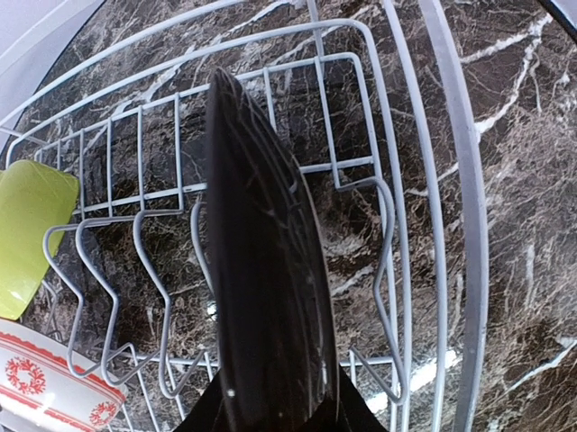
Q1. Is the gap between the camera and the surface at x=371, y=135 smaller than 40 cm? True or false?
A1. true

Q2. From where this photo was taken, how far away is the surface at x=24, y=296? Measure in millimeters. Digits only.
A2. 126

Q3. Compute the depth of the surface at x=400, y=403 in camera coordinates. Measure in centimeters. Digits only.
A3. 17

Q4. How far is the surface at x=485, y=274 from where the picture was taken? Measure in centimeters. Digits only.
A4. 16

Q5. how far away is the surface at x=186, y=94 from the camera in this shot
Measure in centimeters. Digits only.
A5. 19

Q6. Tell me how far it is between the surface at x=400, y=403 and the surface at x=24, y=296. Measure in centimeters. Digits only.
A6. 24

